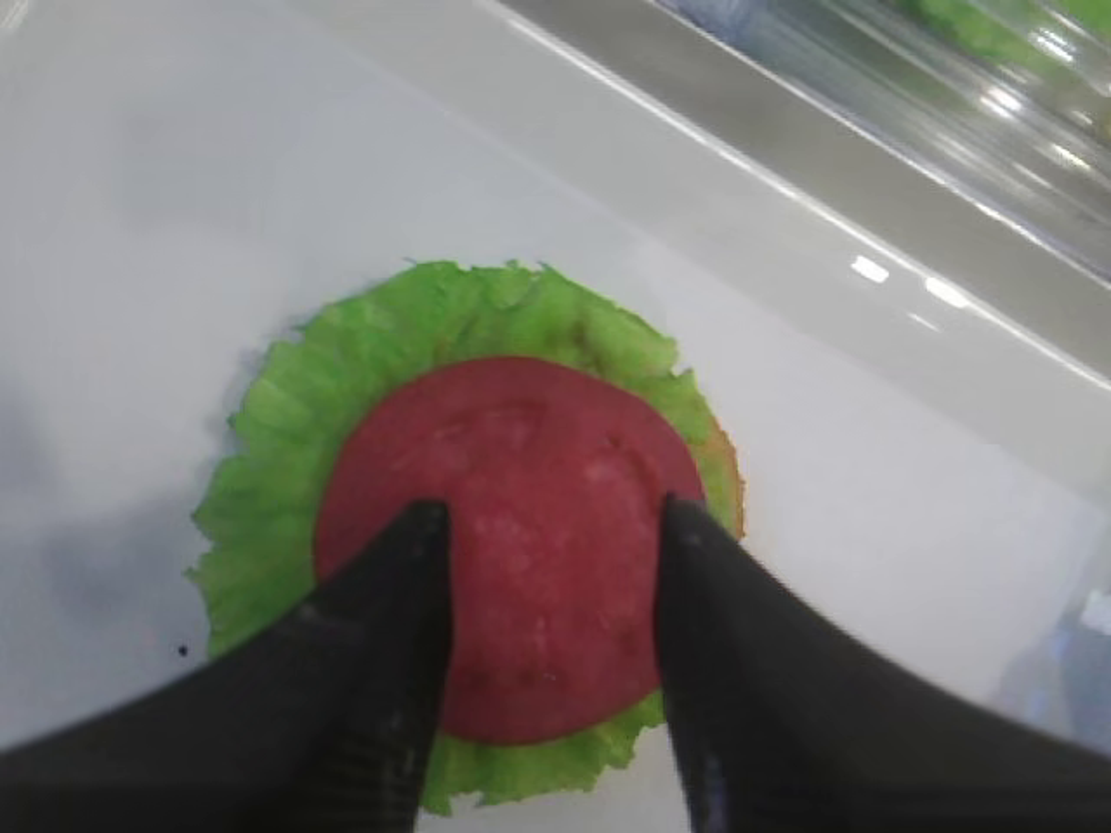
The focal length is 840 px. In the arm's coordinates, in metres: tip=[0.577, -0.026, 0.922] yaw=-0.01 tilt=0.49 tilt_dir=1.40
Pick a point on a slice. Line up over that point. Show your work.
Slice: at (523, 486)
Spot straight below the gripper: (538, 542)
Gap right in the image ≈ -0.003 m
Gap up in the image ≈ 0.011 m
Image right, in the arm's axes = (cos(yaw), sin(yaw)) = (cos(-0.01), sin(-0.01)) = (1.000, -0.010)
Image up, in the arm's axes = (-sin(yaw), cos(yaw)) = (0.010, 1.000)
Move = gap right × image right + gap up × image up = -0.003 × (1.000, -0.010) + 0.011 × (0.010, 1.000) = (-0.003, 0.011) m
Goal = tip + move = (0.577, -0.026) + (-0.003, 0.011) = (0.574, -0.015) m
Length of the move = √((-0.003)² + 0.011²) = 0.011 m
Lined up to begin with (within 0.02 m)? 0.011 < 0.02, so yes
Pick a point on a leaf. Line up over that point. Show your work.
Leaf: at (276, 469)
Spot straight below the gripper: (538, 542)
Gap right in the image ≈ -0.055 m
Gap up in the image ≈ 0.014 m
Image right, in the arm's axes = (cos(yaw), sin(yaw)) = (cos(-0.01), sin(-0.01)) = (1.000, -0.010)
Image up, in the arm's axes = (-sin(yaw), cos(yaw)) = (0.010, 1.000)
Move = gap right × image right + gap up × image up = -0.055 × (1.000, -0.010) + 0.014 × (0.010, 1.000) = (-0.055, 0.015) m
Goal = tip + move = (0.577, -0.026) + (-0.055, 0.015) = (0.522, -0.011) m
Length of the move = √((-0.055)² + 0.015²) = 0.057 m
Lined up to begin with (within 0.02 m)? 0.057 ≥ 0.02, so no
